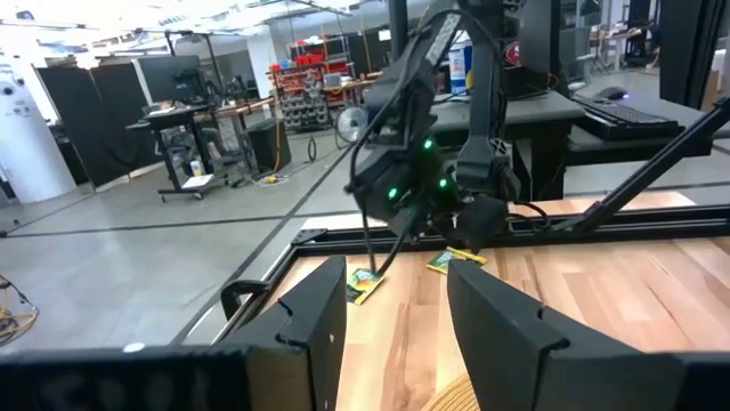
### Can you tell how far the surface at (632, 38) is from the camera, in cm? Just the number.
467

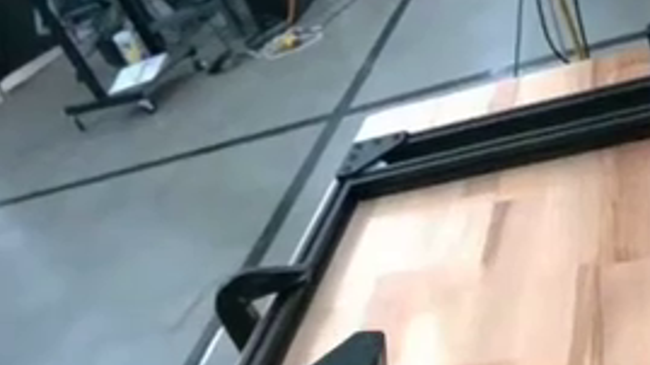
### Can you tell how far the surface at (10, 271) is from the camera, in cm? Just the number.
344

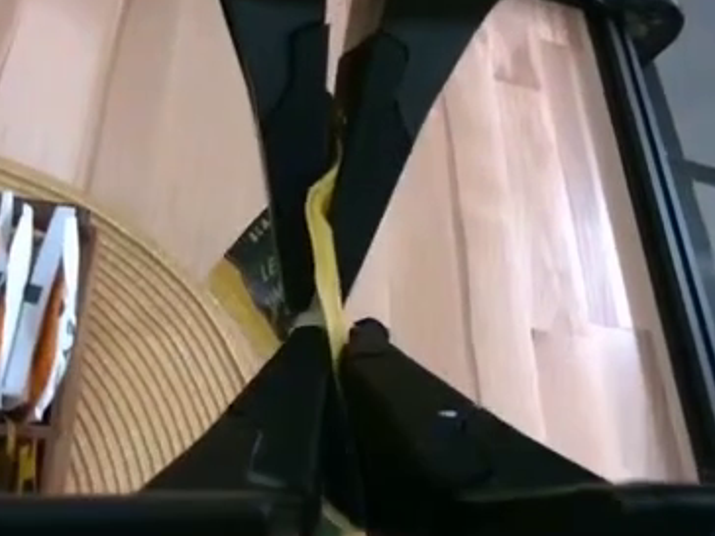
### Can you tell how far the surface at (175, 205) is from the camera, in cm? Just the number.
32

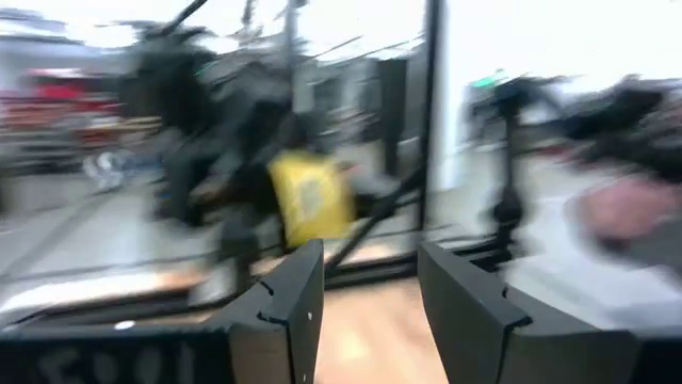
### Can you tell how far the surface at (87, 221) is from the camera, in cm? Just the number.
346

